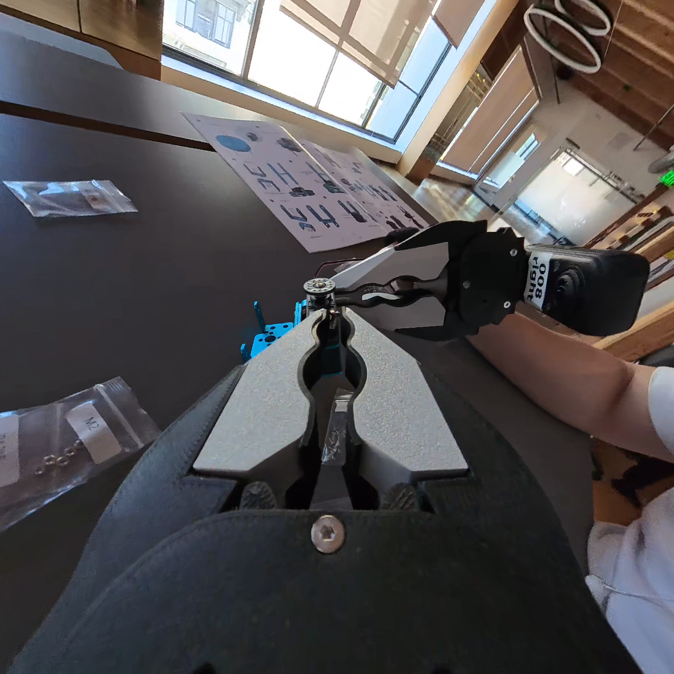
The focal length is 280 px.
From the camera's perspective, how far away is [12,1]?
63.56 inches

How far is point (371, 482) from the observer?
2.92 inches

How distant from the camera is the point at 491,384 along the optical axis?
0.337 metres

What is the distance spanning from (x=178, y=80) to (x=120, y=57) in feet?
1.984

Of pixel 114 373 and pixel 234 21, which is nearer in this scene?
pixel 114 373

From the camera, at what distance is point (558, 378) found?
1.079 feet

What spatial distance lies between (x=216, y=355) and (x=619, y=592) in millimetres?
344

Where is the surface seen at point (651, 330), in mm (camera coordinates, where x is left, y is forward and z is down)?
(-2070, 1860, -40)

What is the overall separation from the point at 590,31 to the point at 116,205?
466.8 cm

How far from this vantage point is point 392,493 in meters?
0.060

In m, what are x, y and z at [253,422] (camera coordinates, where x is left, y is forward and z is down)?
(0.022, 0.076, 0.023)

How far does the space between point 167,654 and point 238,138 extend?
512 millimetres

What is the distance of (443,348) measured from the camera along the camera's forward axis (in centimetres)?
33.4

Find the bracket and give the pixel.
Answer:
[262,339]

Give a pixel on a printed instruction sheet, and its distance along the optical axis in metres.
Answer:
(310, 182), 0.424 metres

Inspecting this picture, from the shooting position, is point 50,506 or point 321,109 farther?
point 321,109

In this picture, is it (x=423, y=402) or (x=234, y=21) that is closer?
(x=423, y=402)

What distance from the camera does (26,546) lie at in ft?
0.340

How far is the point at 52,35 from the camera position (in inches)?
43.54
